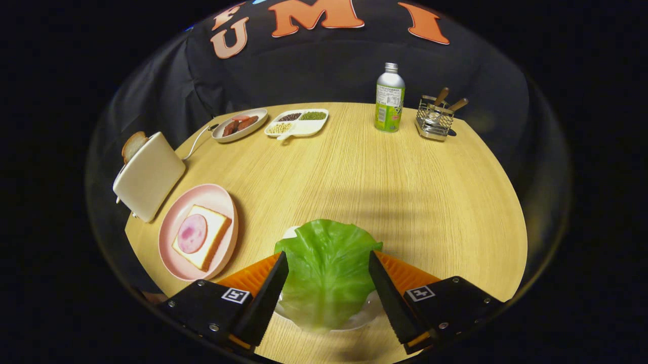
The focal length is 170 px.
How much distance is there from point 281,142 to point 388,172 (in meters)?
0.251

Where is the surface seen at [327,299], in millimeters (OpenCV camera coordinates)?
(-1, 116, 119)

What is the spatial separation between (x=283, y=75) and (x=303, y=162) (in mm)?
573

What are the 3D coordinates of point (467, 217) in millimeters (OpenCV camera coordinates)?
(219, 52, 192)

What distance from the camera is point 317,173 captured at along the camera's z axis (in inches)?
11.21

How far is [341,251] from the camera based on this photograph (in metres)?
0.150

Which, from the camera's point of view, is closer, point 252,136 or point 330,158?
point 330,158

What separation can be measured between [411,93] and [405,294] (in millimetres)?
658

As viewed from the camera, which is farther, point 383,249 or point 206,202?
point 206,202

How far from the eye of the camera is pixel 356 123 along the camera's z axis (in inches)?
15.14

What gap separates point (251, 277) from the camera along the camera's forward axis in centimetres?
9.1

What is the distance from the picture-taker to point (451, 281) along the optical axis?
0.062 metres

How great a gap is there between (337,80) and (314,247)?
64.6 cm

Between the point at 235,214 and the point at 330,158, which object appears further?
the point at 330,158

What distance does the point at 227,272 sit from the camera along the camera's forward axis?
6.73 inches

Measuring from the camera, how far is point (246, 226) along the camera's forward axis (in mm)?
225

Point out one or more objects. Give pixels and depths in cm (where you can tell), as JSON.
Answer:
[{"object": "white tray", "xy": [356, 322]}, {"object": "green-labelled bottle", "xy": [389, 101], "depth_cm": 27.2}, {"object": "wooden table", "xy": [405, 192], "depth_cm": 23.8}, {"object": "pink plate", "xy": [172, 225]}, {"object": "cream toaster", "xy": [149, 175]}, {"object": "bread slice", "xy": [132, 145]}]

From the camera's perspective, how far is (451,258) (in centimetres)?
15.8
